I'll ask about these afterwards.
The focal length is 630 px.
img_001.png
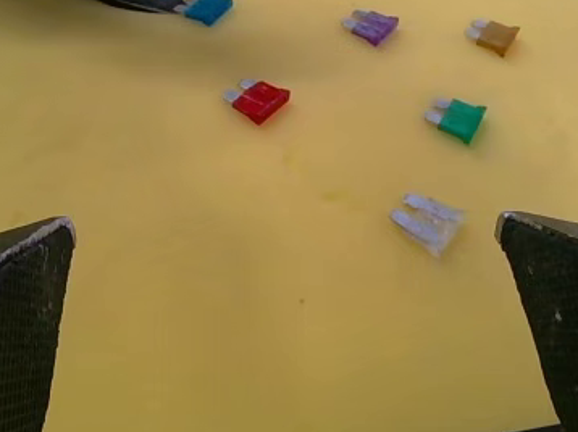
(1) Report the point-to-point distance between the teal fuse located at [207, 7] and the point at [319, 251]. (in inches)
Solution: 4.5 inches.
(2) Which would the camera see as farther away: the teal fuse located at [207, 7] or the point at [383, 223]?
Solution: The teal fuse located at [207, 7].
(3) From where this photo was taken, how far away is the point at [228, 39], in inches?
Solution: 9.1 inches.
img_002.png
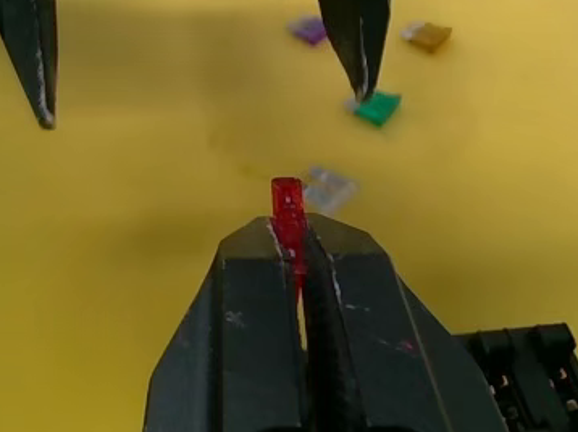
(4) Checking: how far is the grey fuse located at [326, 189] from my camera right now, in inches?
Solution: 8.2 inches.
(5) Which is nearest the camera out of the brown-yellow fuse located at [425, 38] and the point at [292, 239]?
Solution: The point at [292, 239].
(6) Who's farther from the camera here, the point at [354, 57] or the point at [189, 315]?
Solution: The point at [354, 57].
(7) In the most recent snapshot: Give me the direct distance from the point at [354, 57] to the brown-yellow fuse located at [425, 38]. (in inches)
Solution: 4.8 inches.
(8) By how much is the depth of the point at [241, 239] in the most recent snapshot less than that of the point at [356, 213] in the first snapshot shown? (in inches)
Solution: 4.1 inches.
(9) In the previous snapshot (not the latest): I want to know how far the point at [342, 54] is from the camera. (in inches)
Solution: 9.4 inches.
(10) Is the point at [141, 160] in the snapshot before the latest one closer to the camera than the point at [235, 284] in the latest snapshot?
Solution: No.
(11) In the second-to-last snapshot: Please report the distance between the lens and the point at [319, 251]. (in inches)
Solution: 7.2 inches.
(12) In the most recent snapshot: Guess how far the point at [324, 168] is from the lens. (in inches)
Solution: 8.4 inches.
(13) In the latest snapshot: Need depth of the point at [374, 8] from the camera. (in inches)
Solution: 6.1 inches.
